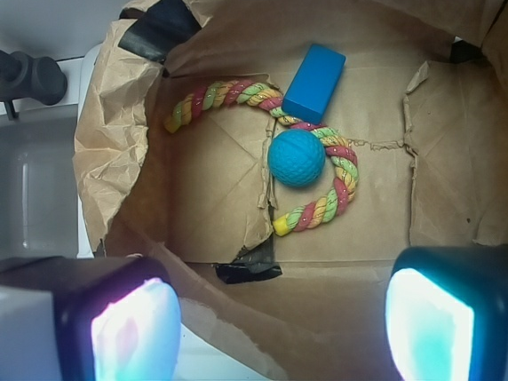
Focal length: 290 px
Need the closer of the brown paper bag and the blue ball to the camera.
the blue ball
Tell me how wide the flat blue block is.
~30 mm
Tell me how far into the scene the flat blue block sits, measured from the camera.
~211 mm
